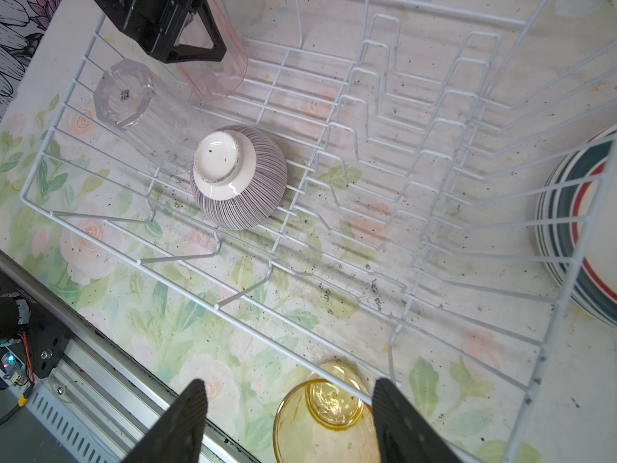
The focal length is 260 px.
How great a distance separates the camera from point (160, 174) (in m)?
0.356

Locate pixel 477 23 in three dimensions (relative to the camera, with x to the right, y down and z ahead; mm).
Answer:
(189, -219, 320)

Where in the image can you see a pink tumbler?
(215,76)

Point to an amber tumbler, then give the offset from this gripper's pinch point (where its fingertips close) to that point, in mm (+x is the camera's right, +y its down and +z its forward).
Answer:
(327, 409), offset (27, 122, 178)

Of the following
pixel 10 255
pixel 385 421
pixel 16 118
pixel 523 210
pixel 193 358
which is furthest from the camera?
pixel 16 118

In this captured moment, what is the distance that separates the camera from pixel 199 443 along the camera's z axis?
0.079 m

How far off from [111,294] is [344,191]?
0.339 metres

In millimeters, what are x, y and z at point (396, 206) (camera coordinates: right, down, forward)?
(96, -24, 297)

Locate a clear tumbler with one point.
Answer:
(122, 95)

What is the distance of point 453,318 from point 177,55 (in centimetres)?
35.7

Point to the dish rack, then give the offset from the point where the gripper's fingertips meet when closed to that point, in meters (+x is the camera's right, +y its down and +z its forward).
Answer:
(427,224), offset (0.132, -0.061, 0.193)

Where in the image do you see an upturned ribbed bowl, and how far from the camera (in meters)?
[239, 184], 0.251 meters

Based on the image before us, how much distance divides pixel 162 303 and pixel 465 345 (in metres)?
0.351

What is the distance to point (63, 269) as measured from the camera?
35.5cm

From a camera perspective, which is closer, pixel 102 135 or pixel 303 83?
pixel 303 83

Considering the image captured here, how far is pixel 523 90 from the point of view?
0.978ft

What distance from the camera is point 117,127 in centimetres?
24.1

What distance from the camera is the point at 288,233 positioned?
0.311 m

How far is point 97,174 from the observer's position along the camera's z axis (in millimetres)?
366

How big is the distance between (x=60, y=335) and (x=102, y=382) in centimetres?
8.9

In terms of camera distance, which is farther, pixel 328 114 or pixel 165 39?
pixel 328 114

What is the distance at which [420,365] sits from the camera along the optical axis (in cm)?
26.5
